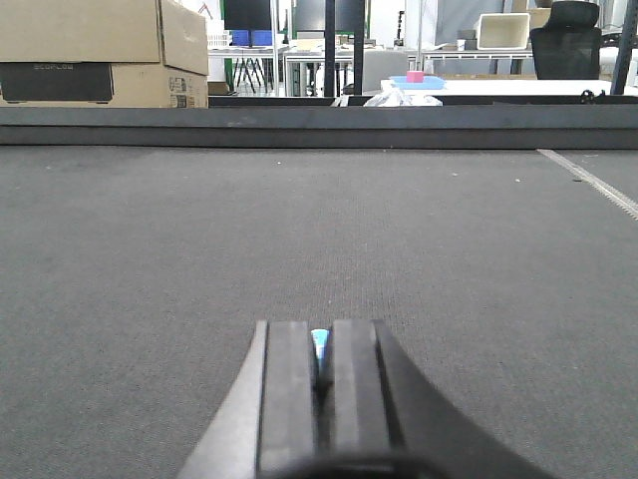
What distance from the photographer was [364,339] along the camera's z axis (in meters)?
0.104

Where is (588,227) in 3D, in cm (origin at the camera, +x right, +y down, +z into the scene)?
(32.5, 0.5, 59.9)

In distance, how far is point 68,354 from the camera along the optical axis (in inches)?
15.16

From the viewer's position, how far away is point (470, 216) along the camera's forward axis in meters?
0.643

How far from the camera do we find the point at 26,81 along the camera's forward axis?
123.4cm

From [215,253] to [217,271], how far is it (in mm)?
46

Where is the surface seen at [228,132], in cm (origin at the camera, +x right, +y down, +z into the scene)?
(-18.1, -18.3, 99.1)

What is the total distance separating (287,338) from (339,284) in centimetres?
37.7

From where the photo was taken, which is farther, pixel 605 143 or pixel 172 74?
pixel 172 74

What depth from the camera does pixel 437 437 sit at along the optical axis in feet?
0.242

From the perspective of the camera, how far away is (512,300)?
442mm

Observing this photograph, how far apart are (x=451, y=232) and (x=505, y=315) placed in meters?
0.188

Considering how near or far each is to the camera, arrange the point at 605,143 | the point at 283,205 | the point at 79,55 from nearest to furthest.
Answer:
1. the point at 283,205
2. the point at 605,143
3. the point at 79,55

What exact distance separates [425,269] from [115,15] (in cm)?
98.8

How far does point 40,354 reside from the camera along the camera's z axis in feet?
1.267

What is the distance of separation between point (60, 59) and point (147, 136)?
15.56 inches

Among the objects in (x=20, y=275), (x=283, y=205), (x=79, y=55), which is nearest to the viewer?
(x=20, y=275)

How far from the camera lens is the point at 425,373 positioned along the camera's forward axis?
0.351 meters

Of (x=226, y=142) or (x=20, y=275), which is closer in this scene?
(x=20, y=275)

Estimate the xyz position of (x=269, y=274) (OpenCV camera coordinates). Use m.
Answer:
(-0.050, 0.053, 0.502)

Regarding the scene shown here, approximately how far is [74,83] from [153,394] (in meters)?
1.107

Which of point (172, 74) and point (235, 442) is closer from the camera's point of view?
point (235, 442)

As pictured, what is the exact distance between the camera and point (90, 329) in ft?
1.369
